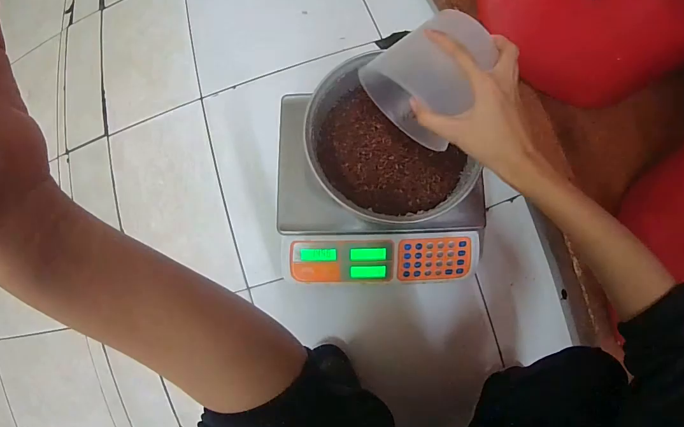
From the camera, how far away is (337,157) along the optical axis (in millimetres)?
539

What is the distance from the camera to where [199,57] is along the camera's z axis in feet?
2.522

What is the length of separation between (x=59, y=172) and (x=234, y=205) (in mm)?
463

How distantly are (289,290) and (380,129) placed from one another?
33.1 centimetres

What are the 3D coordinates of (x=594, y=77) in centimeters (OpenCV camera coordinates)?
(40.1, -19.9, 49.5)

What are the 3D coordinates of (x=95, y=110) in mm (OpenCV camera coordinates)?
(-584, -227, 767)

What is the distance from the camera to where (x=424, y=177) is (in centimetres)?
54.1

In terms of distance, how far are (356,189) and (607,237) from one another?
0.333m

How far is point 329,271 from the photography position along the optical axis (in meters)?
0.645

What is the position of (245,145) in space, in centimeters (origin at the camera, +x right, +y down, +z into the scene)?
(-18.6, -13.0, 73.3)

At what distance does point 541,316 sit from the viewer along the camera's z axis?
669 mm

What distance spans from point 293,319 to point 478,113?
0.508 m

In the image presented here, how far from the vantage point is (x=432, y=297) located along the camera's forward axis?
2.148ft

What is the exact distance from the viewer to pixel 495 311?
2.232ft

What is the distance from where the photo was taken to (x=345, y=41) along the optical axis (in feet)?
2.516

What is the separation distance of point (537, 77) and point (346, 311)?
20.78 inches

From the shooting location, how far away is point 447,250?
63.0cm
